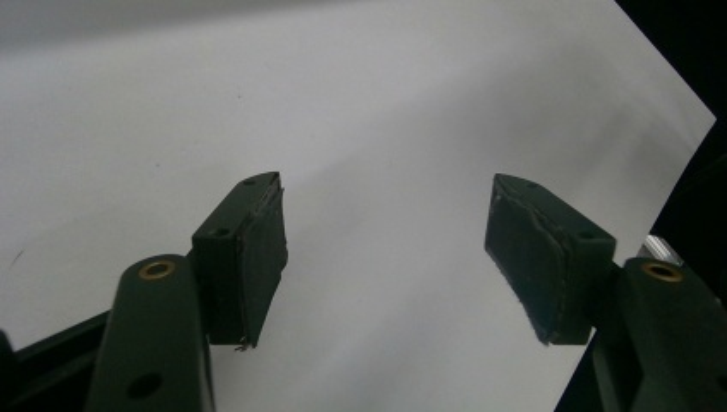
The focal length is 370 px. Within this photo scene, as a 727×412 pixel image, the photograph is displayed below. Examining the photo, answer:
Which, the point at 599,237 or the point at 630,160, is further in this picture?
the point at 630,160

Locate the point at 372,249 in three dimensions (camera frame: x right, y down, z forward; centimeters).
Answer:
(0.5, 1.9, 15.7)

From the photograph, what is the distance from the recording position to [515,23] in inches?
12.17

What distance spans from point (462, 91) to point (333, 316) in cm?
16.4

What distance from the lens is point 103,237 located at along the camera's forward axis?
0.377 feet

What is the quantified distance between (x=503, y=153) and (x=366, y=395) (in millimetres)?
161

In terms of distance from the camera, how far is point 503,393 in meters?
0.158

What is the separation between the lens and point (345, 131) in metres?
0.176

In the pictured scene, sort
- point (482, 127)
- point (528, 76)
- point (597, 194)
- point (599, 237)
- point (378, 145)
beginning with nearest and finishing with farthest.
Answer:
point (599, 237), point (378, 145), point (482, 127), point (597, 194), point (528, 76)

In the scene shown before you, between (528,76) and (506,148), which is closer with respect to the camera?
(506,148)

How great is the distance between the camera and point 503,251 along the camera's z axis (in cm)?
10.1

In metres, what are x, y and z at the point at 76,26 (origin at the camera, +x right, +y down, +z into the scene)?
(-0.107, -0.067, 0.138)

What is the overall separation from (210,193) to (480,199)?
136 millimetres

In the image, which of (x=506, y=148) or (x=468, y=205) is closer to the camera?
(x=468, y=205)

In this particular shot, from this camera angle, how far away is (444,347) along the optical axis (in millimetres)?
154

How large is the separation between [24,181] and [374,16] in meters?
0.190

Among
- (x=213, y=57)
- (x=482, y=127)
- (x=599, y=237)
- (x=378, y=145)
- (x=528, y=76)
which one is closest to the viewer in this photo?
(x=599, y=237)

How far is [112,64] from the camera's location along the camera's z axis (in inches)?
5.45

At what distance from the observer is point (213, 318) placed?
77mm

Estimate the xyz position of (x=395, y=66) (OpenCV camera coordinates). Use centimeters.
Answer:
(1.9, -8.0, 21.3)

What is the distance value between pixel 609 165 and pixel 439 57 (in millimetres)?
160

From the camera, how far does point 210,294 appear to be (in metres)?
0.075

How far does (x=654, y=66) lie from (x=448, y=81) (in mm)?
362
